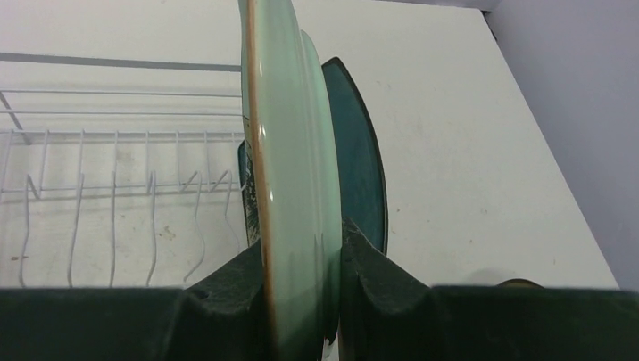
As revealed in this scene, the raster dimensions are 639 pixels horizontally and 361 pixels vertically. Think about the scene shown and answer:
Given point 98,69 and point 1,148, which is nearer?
point 1,148

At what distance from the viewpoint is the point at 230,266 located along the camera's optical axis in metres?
0.094

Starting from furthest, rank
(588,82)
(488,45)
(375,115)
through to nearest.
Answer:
(488,45) > (588,82) > (375,115)

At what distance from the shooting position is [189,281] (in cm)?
38.0

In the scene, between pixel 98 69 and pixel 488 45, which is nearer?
pixel 98 69

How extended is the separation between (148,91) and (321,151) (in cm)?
40.6

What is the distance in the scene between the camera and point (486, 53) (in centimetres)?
66.8

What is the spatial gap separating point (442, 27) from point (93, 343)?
0.725 meters

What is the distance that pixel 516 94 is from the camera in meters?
0.647

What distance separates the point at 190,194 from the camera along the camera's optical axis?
1.360ft

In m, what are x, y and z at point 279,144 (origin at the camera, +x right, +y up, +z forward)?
(-0.009, 0.008, 0.091)

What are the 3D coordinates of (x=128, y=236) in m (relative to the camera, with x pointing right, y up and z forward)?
(-0.187, -0.055, 0.379)

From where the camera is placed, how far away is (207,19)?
1.687 ft

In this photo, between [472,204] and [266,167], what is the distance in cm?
48.7

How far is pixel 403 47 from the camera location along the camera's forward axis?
60.8 cm

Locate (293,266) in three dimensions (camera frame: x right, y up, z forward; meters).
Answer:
(-0.006, -0.020, 0.090)

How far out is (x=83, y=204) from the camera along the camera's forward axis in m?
0.379

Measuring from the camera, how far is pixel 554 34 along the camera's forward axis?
2.088 feet

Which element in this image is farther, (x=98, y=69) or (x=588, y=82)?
(x=588, y=82)

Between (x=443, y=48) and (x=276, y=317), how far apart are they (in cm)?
65.0

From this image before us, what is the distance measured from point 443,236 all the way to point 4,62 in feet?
1.767

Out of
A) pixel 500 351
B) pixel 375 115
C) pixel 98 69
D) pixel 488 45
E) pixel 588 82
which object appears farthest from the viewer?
pixel 488 45

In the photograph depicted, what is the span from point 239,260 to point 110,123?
1.279ft
